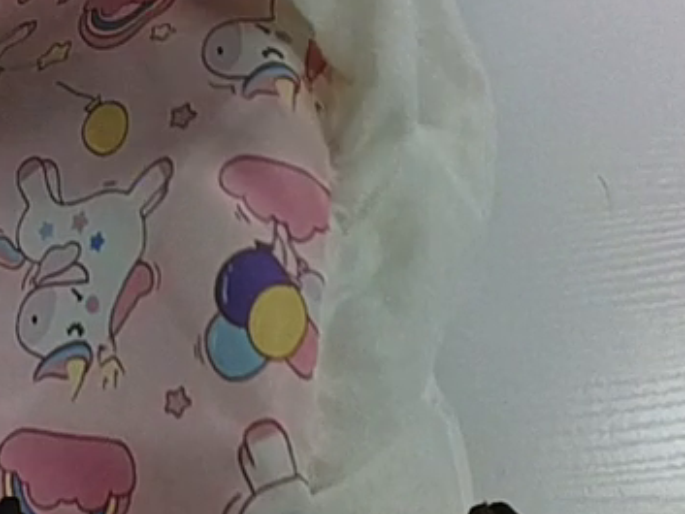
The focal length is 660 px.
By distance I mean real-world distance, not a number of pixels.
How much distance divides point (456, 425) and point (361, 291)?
113mm

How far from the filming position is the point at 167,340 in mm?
136

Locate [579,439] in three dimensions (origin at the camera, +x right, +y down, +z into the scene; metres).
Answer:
(0.088, 0.067, 0.229)

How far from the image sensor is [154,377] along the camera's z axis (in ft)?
0.444

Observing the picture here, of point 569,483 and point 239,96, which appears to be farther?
point 569,483

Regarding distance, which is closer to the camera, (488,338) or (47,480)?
(47,480)

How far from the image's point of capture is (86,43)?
0.164m

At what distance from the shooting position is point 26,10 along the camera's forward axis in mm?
186

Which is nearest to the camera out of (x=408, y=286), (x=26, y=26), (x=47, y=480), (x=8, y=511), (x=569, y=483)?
(x=8, y=511)

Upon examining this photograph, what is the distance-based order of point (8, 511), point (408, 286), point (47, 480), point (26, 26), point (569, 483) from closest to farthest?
point (8, 511)
point (47, 480)
point (408, 286)
point (26, 26)
point (569, 483)

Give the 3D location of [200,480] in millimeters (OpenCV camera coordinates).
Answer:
(-28, 46, 127)

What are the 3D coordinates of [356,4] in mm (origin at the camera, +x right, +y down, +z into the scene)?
(4, -60, 150)

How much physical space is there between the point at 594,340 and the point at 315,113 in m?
0.150

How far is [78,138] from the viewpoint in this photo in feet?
0.503

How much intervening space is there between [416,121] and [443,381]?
0.408 feet

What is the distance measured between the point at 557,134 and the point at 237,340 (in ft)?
0.635

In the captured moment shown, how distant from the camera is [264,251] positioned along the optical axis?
0.451 feet

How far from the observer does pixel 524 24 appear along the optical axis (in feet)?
0.969

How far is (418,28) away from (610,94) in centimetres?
15.7

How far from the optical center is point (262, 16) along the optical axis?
154 mm

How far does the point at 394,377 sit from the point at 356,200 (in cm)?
4.2

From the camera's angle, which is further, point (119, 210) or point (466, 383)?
point (466, 383)

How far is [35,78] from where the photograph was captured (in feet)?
0.538
